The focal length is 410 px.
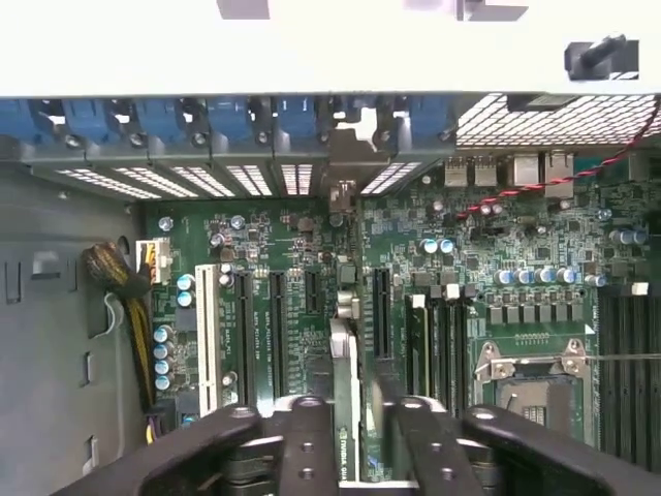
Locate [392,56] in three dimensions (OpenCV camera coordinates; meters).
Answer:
(0.015, -0.046, 0.095)

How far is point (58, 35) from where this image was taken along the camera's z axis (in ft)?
0.290

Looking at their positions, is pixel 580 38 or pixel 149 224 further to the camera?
pixel 149 224

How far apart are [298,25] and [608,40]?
0.071m

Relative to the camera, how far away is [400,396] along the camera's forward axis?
11.6 cm

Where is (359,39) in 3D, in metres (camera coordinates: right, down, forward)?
(0.007, -0.050, 0.094)

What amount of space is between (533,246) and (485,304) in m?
0.047

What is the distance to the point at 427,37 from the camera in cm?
9.5

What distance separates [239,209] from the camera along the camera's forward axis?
0.790 feet

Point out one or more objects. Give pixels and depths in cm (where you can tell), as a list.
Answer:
- gpu (346, 368)
- blue clips (239, 119): 12.1 cm
- CPU socket (532, 376): 25.0 cm

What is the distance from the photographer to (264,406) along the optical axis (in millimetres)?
240

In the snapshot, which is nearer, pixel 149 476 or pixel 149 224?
pixel 149 476

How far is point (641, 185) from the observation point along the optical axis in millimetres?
257

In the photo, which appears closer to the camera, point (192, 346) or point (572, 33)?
point (572, 33)

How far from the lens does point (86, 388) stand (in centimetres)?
18.0

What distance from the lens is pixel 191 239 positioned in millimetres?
239

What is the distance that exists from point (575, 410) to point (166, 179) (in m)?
0.271

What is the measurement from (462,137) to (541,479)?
6.00 inches
